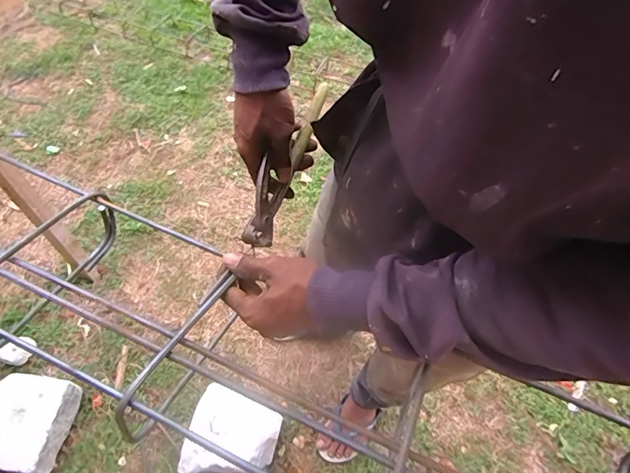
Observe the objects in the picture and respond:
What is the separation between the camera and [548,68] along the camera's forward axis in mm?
154

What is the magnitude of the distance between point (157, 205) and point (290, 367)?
0.74 metres

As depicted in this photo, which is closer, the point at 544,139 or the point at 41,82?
the point at 544,139

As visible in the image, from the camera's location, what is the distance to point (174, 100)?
5.914 ft

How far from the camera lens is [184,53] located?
2011mm

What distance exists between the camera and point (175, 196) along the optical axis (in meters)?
1.50

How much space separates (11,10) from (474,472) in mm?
1496

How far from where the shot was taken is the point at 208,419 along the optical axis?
964mm

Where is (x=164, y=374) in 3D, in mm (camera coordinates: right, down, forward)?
(-409, 372, 1127)

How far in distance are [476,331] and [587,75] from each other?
19.4cm

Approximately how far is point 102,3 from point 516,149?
2726 millimetres

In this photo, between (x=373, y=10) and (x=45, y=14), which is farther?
(x=45, y=14)

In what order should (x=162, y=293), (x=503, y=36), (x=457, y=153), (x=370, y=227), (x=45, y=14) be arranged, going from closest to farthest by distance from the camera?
(x=503, y=36), (x=457, y=153), (x=370, y=227), (x=162, y=293), (x=45, y=14)

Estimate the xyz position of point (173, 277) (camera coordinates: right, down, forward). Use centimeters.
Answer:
(-44.3, 12.8, 130.4)

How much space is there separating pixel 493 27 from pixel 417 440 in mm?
1112

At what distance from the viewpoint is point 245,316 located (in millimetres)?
381

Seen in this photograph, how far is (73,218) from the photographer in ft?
4.50

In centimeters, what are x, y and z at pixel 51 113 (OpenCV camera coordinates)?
(-111.3, -52.0, 173.8)

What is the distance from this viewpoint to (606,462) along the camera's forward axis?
1.06 meters

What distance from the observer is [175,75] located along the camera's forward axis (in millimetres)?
1914

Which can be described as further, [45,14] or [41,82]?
[45,14]

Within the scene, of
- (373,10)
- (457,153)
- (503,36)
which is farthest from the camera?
(373,10)

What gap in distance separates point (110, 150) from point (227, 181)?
499 mm
